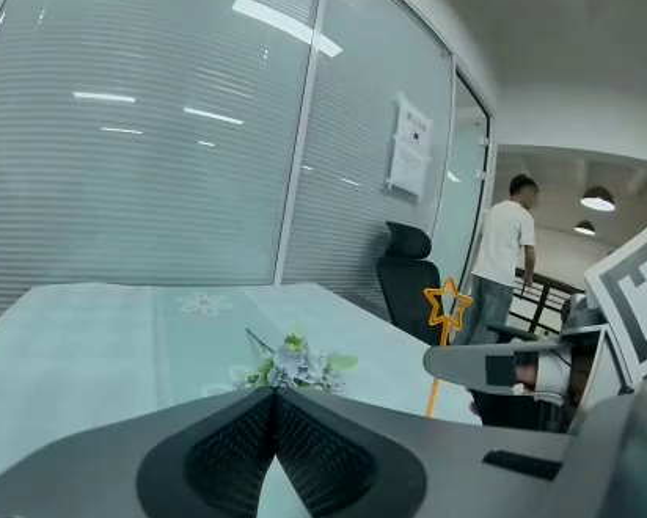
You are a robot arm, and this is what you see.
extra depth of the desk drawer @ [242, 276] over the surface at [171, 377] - Can't see any desk drawer
